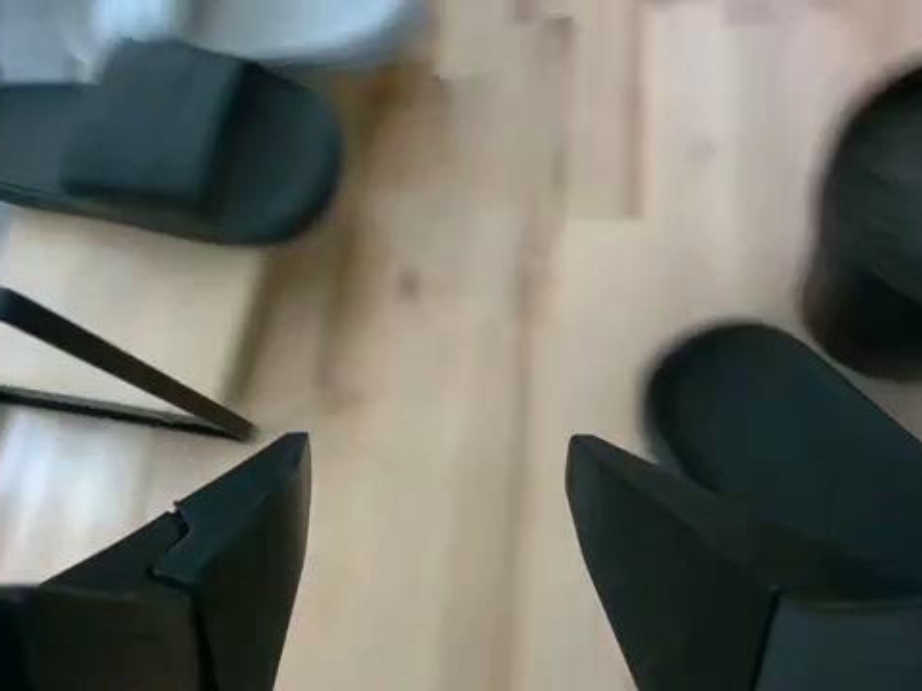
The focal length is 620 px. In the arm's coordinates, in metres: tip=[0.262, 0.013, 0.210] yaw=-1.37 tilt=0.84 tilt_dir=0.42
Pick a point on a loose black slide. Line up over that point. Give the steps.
Loose black slide: pixel (801, 452)
Going straight down, the gripper lands at: (514, 589)
Offset right in the image ≈ 0.132 m
Offset up in the image ≈ 0.050 m
Image right, in the arm's axes = (cos(yaw), sin(yaw)) = (cos(-1.37), sin(-1.37)) = (0.199, -0.980)
Image up, in the arm's axes = (-sin(yaw), cos(yaw)) = (0.980, 0.199)
Move = offset right × image right + offset up × image up = 0.132 × (0.199, -0.980) + 0.050 × (0.980, 0.199) = (0.075, -0.119) m
New position = tip + move = (0.262, 0.013) + (0.075, -0.119) = (0.337, -0.106) m
Length of the move = √(0.075² + (-0.119)²) = 0.141 m
Already lined up (within 0.02 m)? 0.141 ≥ 0.02, so no
